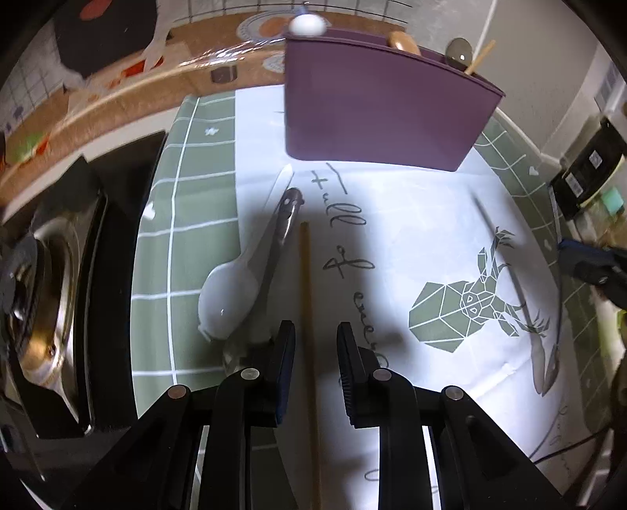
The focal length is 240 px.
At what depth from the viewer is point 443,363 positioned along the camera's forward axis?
0.126 meters

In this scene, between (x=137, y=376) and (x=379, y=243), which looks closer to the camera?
(x=137, y=376)

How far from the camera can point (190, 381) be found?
108 millimetres

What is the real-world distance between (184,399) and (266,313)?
0.074 m

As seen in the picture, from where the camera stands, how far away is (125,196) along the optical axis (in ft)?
0.511

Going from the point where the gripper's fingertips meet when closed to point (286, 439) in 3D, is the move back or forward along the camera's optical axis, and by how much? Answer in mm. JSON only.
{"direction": "back", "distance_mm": 29}

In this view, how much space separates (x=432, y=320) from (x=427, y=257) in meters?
0.046

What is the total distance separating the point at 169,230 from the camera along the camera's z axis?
14.6cm

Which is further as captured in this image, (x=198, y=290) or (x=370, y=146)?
(x=370, y=146)

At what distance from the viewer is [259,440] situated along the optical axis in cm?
9.9

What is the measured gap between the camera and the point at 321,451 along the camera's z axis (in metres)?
0.100

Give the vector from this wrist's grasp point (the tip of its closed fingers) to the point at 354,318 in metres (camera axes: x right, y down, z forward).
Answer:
(0.024, -0.004, 0.005)

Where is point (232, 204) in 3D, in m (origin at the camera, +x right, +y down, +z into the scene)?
(-0.059, -0.044, 0.162)

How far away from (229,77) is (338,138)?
0.641ft

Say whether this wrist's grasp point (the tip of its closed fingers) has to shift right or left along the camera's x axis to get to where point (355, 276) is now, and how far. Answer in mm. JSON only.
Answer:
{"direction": "right", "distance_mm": 26}

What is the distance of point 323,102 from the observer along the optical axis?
0.139m

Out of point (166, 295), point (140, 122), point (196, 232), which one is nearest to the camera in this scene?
point (166, 295)

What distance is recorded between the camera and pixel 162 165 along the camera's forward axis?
0.169 meters

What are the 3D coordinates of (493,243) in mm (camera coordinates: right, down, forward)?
(162, -19, 174)

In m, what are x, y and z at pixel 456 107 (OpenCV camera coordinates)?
(0.114, -0.127, 0.137)

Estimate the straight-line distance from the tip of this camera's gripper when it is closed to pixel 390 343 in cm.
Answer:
4.6

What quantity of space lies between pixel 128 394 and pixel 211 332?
7.0cm

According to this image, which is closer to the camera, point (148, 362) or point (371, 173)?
point (148, 362)

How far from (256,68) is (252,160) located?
0.166 meters

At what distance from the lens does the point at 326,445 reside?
10.2 cm

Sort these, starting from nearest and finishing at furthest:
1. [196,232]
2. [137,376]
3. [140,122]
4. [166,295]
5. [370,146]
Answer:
[137,376] → [166,295] → [196,232] → [370,146] → [140,122]

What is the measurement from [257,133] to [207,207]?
0.100m
